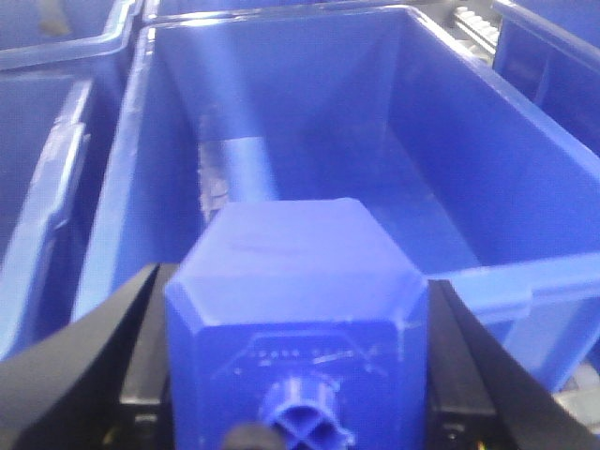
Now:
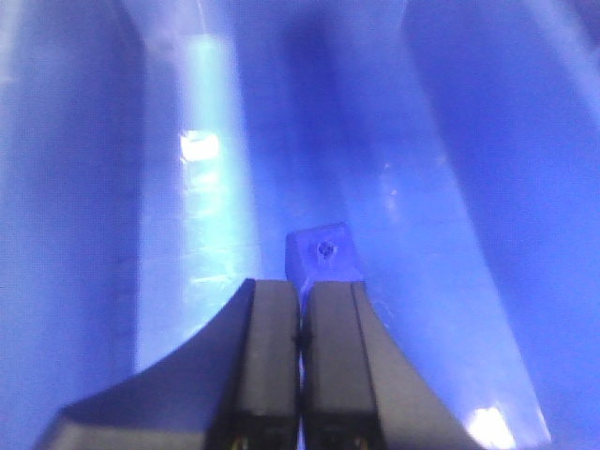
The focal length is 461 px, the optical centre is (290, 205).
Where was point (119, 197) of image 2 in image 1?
[183, 226]
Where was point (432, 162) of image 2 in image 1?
[422, 198]
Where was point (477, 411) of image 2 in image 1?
hidden
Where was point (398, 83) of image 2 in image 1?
[390, 154]
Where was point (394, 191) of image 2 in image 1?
[393, 216]
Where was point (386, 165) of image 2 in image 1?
[386, 201]
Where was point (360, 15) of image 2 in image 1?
[356, 113]
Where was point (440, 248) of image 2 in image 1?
[435, 250]
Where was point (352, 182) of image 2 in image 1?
hidden
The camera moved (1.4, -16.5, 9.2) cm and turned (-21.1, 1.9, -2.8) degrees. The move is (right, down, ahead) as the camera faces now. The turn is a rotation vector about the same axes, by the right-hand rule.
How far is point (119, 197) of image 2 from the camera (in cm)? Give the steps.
Same point in image 1: (183, 226)
Lens distortion: small
Corrected for the turn = (183, 226) rotated by (21.1, -1.9, 2.8) degrees = (164, 44)
Disparity in y = 44 − 197 = -153 px
Pixels from centre = 44 − 205 = -161 px
Depth = (focal length × move down − pixels from centre × move ahead) / disparity = (461 × (-16.5) − (-161) × 9.2) / (-153) = (-7606.5 − (-1481.2)) / (-153) = -6125.3 / (-153) = 40.0 cm
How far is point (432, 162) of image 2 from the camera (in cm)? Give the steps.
Same point in image 1: (422, 198)
Lens distortion: small
Corrected for the turn = (422, 198) rotated by (21.1, -1.9, 2.8) degrees = (419, 27)
Disparity in y = 27 − 162 = -135 px
Pixels from centre = 27 − 205 = -178 px
Depth = (focal length × move down − pixels from centre × move ahead) / disparity = (461 × (-16.5) − (-178) × 9.2) / (-135) = (-7606.5 − (-1637.6)) / (-135) = -5968.9 / (-135) = 44.2 cm
